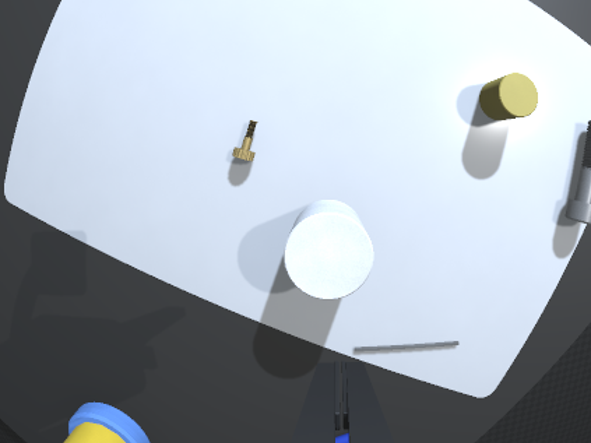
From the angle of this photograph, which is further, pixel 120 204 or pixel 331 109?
pixel 120 204

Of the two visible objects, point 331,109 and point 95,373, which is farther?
point 95,373

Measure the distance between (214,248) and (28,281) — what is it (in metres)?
0.19

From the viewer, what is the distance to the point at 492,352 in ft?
0.86

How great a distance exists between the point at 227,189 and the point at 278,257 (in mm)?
59

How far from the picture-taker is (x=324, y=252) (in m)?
0.20

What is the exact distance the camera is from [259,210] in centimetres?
25.9

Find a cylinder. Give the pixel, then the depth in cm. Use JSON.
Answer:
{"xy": [329, 250], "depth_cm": 19.8}

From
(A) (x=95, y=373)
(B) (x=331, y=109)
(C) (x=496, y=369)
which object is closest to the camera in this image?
(B) (x=331, y=109)

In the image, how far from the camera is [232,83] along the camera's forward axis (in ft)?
0.81

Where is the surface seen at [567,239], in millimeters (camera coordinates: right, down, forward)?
(212, 10, 243)

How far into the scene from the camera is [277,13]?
0.23 m

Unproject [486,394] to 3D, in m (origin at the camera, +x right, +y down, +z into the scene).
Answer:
(0.162, 0.148, 0.271)

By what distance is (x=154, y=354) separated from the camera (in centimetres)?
28.7

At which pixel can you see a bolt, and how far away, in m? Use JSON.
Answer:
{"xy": [246, 144], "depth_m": 0.242}

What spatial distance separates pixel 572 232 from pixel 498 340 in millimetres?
107

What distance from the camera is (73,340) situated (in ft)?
0.96

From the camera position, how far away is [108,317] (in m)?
0.28

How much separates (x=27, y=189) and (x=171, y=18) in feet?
0.60
